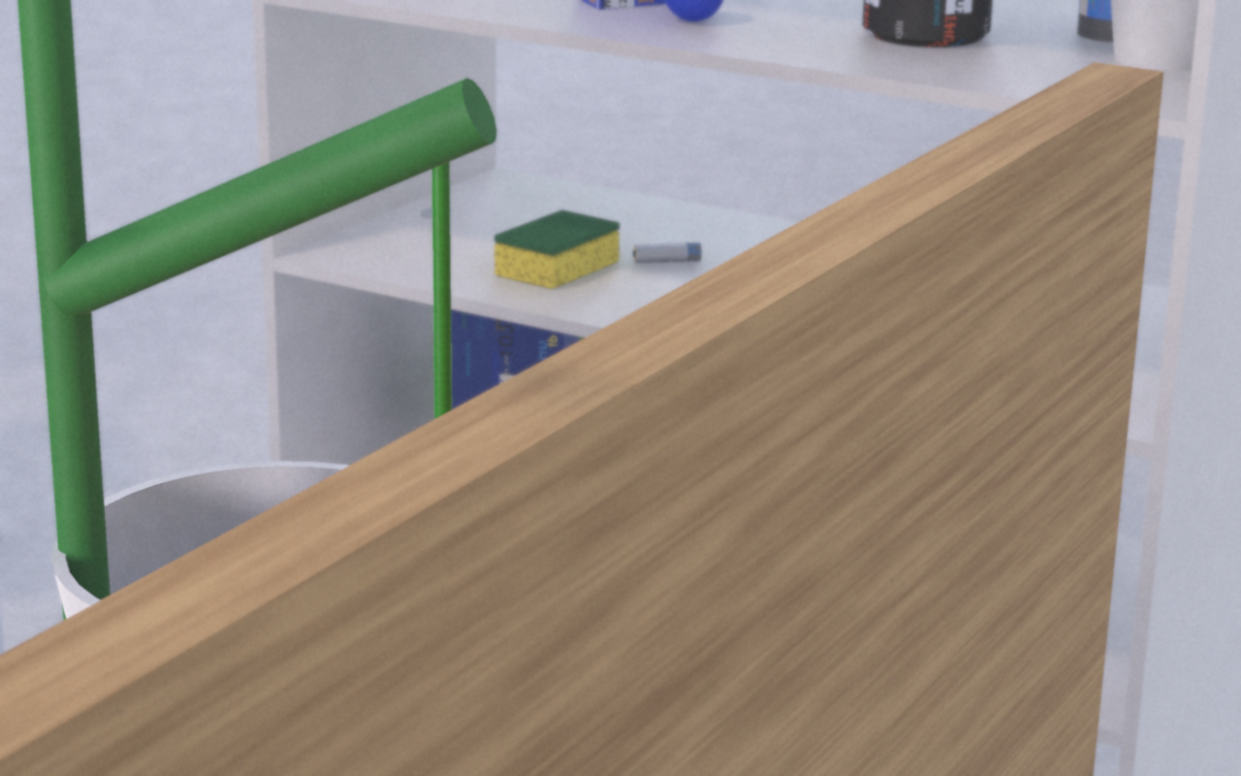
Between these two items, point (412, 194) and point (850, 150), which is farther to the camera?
point (850, 150)

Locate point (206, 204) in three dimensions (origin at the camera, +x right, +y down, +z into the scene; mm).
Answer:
(-83, -37, 476)

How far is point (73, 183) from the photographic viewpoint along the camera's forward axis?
0.484 m

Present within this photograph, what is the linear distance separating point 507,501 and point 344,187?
10.7 centimetres

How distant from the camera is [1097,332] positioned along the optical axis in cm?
64.4

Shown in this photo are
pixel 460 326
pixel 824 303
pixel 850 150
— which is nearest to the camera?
pixel 824 303

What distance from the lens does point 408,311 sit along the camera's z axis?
1.946 m

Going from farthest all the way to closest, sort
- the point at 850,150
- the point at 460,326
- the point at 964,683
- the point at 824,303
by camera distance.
the point at 850,150, the point at 460,326, the point at 964,683, the point at 824,303

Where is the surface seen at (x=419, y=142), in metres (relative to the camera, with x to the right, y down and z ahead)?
(-0.039, -0.048, 0.460)

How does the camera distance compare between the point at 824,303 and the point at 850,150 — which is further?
the point at 850,150

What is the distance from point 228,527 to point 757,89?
4420 millimetres

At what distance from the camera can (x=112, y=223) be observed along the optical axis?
3953mm

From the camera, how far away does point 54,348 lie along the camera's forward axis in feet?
1.623

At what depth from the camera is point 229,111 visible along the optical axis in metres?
4.674

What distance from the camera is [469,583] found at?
1.244ft

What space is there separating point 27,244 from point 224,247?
136.83 inches

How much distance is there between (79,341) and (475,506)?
15.2 centimetres

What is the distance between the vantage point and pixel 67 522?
1.669 ft

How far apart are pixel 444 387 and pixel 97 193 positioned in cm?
375.4

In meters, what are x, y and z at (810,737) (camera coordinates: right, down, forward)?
(0.042, 0.077, 0.519)

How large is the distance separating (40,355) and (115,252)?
295.8 centimetres

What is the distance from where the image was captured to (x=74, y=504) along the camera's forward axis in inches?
19.96
